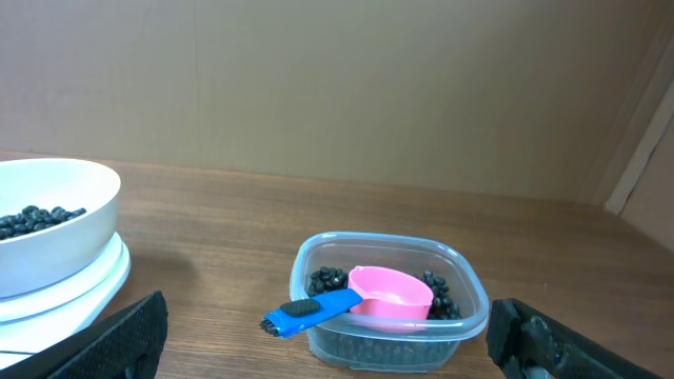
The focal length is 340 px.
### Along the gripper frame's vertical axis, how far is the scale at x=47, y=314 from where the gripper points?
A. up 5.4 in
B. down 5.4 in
B

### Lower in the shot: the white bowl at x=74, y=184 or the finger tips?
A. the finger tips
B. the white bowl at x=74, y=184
A

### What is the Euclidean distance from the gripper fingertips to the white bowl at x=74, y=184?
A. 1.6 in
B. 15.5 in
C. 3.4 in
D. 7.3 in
B

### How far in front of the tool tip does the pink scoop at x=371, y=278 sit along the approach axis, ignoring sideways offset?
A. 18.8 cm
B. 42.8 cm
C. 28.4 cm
A

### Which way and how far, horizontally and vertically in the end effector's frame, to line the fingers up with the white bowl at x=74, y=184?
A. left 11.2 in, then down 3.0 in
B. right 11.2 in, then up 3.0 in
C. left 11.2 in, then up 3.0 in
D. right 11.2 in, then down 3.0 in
A

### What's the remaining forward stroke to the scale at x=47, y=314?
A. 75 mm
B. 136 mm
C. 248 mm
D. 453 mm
B

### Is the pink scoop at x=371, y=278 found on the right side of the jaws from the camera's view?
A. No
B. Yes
B

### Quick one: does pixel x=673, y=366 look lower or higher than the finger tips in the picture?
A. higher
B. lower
B

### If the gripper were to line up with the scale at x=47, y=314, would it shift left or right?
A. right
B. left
B

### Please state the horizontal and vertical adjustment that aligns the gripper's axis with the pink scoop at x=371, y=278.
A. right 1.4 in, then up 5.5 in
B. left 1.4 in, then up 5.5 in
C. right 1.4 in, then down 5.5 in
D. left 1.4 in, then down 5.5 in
C

